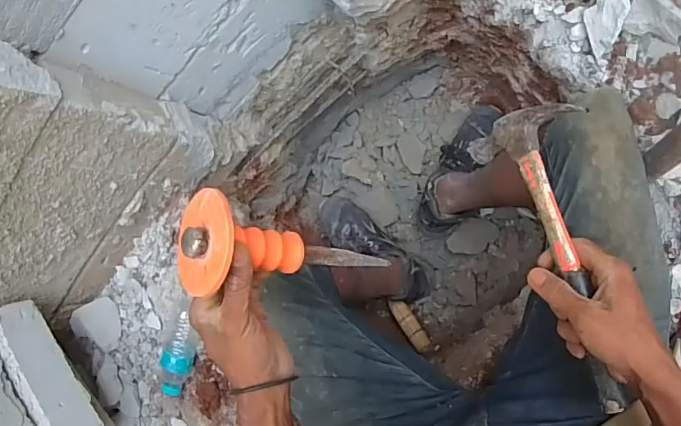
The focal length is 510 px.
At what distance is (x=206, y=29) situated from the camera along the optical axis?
596mm

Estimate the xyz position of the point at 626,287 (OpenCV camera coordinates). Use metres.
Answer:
(0.217, 0.056, 0.338)

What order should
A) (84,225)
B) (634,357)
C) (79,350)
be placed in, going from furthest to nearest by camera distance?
(79,350) → (84,225) → (634,357)

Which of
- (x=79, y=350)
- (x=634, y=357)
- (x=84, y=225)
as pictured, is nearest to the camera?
(x=634, y=357)

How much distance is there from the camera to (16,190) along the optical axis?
1.519ft

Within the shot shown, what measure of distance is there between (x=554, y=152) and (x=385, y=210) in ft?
1.681

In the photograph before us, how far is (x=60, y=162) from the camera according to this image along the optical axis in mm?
488

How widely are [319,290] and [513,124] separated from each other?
295 millimetres

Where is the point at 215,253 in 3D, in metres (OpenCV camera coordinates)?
(-0.086, 0.027, 0.337)

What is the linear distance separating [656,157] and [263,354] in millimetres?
423

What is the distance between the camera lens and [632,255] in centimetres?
43.5

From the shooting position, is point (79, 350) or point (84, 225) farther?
point (79, 350)

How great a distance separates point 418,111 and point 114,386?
2.497 feet

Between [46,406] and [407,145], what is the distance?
77.9 centimetres

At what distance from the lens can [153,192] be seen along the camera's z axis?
25.89 inches

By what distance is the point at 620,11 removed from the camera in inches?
19.54

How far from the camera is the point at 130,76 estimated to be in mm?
572

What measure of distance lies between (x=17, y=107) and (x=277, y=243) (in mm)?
280

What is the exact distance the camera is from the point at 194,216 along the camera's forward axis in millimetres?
363

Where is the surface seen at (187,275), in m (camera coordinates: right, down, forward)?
(-0.113, 0.044, 0.356)

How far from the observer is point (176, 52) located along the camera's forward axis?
0.592m
